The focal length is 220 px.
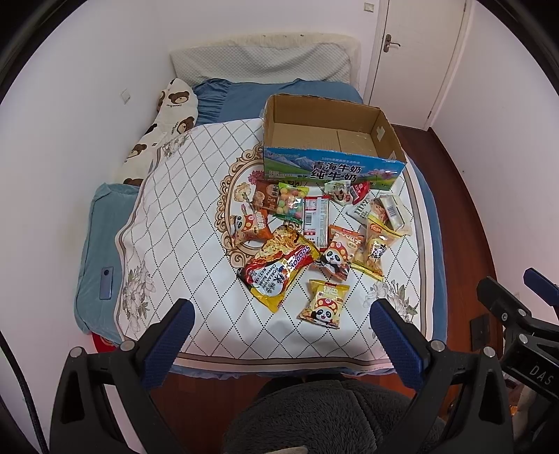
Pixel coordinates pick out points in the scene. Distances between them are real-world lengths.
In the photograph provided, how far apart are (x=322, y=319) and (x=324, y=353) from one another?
6.9 cm

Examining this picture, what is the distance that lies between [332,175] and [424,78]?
174.5 cm

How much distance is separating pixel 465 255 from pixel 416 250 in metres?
1.287

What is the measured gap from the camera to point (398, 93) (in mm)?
1293

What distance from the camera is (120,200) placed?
645mm

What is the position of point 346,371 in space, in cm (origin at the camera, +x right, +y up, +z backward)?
(11.3, -23.3, -31.6)

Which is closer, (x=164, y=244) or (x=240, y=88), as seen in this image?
(x=164, y=244)

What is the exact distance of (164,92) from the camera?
1065 mm

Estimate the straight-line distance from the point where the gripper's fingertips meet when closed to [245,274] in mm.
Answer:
211

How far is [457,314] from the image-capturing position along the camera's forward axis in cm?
95.4

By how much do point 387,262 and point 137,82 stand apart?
1.545 meters

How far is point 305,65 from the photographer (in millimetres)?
1188

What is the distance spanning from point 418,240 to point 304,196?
0.234 m

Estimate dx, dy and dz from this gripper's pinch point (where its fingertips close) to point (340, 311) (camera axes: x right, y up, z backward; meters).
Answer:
(0.087, -0.075, -0.170)

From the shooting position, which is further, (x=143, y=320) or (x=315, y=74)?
(x=315, y=74)

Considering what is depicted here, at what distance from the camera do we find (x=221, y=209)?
0.389 metres

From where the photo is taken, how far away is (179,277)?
331mm

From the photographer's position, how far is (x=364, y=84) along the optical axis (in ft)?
4.205

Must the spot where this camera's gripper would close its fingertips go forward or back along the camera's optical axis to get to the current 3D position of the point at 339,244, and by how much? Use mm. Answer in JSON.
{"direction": "forward", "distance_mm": 200}

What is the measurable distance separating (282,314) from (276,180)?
0.231m

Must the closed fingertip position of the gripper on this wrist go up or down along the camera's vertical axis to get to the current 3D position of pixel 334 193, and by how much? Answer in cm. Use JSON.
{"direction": "up", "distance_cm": 11.2}

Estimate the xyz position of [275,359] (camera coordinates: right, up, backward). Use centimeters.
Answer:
(-0.9, -19.7, -31.3)

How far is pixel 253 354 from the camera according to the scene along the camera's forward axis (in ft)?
1.026

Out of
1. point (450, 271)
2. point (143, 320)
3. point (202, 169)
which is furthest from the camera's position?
point (450, 271)

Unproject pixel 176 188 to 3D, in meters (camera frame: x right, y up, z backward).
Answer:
(-0.221, 0.104, -0.414)

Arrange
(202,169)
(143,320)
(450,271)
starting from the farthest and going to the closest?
1. (450,271)
2. (202,169)
3. (143,320)
